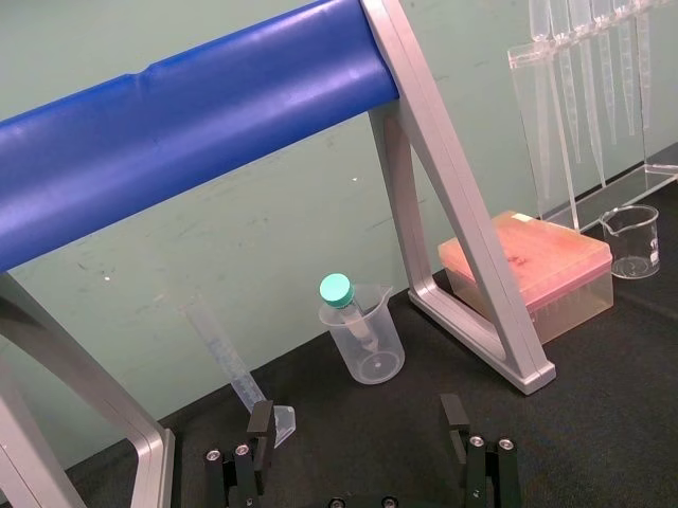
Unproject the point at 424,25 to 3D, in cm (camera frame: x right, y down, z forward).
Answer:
(12.4, -34.7, 63.2)

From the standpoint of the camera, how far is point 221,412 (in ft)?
1.330

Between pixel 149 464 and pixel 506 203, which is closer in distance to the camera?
pixel 149 464

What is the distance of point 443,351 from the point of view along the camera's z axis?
1.139 ft

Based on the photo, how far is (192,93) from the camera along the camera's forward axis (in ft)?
0.757

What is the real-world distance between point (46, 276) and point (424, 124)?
24.26 inches

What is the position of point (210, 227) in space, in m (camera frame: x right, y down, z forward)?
(-0.204, -0.042, 0.647)

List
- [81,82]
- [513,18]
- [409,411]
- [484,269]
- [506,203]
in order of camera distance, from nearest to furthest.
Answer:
[484,269] → [409,411] → [81,82] → [513,18] → [506,203]

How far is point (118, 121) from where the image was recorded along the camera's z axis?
22.6 centimetres

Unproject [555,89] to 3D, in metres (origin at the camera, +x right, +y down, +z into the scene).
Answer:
(0.141, -0.109, 0.276)

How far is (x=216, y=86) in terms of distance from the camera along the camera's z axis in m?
0.233

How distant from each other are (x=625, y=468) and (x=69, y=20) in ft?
2.304

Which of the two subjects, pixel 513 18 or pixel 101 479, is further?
pixel 513 18

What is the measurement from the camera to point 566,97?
0.288 m

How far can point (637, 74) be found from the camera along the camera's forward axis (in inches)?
11.98

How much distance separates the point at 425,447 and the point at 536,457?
68 mm

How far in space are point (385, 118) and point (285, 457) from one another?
26.1cm

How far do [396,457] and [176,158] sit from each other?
0.231 meters

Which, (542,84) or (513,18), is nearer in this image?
(542,84)

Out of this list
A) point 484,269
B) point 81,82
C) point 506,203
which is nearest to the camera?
point 484,269

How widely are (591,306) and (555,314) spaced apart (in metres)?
0.031

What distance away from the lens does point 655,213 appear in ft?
0.970

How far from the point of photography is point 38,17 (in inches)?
20.21
